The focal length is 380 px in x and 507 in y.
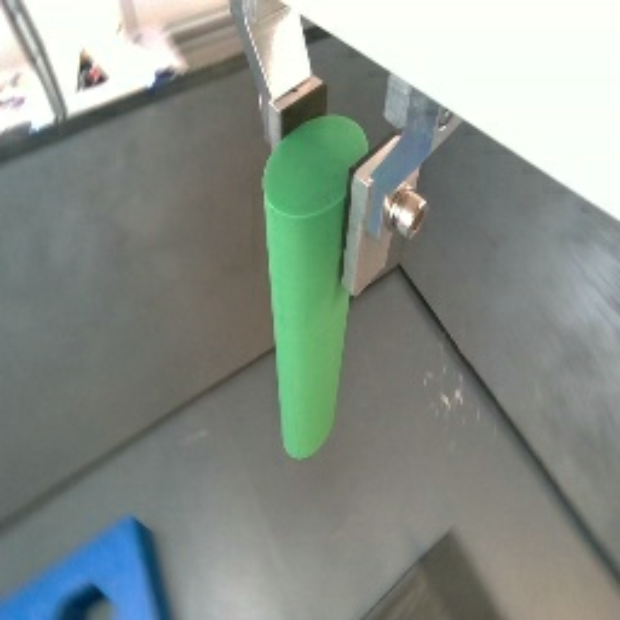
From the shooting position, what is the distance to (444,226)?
0.440 meters

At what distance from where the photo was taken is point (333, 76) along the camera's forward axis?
39.8 centimetres

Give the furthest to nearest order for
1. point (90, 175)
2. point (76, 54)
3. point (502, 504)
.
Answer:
point (76, 54)
point (502, 504)
point (90, 175)

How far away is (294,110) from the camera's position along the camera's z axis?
13.6 cm

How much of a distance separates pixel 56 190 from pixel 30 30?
169 millimetres

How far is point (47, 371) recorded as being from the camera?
33.2 centimetres

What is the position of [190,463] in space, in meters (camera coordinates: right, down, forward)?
(-0.109, 0.110, 0.367)

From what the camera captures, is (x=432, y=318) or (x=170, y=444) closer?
(x=170, y=444)

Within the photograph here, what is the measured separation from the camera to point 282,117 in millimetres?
133

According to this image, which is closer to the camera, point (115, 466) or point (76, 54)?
point (115, 466)

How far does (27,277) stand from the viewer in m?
0.317

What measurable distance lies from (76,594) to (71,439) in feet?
0.356

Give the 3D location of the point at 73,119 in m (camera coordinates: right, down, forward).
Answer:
(-0.195, -0.123, 0.320)

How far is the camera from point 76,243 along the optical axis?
1.075 feet

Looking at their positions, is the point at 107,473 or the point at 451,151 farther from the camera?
the point at 451,151

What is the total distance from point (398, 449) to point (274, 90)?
314 millimetres

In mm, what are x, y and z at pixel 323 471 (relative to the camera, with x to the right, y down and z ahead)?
(20, 116, 368)

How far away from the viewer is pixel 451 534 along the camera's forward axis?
0.316 m

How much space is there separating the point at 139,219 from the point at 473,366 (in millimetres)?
357

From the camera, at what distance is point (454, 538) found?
1.024 ft

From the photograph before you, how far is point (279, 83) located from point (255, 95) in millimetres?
264

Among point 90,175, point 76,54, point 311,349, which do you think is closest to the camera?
point 311,349

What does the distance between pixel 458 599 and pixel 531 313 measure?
216 millimetres
